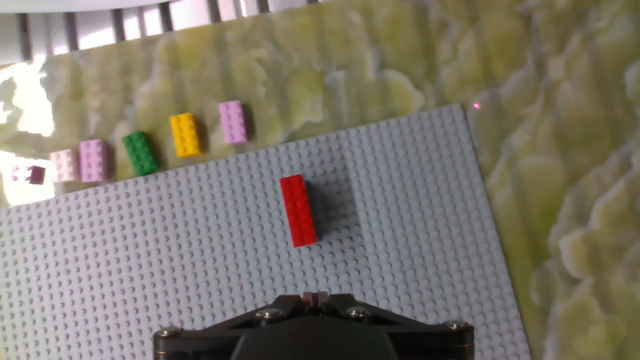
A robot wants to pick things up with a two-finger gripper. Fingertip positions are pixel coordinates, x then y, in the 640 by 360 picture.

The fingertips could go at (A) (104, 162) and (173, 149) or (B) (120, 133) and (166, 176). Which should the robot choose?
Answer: B

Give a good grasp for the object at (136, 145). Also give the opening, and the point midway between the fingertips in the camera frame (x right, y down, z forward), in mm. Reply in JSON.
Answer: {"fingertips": [[120, 165], [165, 143]], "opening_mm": 38, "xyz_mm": [-138, -16, 348]}

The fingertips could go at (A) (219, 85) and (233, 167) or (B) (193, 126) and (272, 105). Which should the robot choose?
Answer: A

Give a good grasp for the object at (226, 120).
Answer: [[210, 129], [259, 119]]

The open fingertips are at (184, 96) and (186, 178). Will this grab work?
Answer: Yes

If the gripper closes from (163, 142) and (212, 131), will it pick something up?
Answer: Yes

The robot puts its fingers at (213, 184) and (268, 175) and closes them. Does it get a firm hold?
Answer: No

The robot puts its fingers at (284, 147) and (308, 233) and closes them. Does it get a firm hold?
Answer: No

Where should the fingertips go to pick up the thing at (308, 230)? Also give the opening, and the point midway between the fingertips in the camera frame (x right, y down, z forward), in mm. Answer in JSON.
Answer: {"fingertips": [[276, 218], [327, 206]], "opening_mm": 38, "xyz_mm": [-15, 26, 326]}

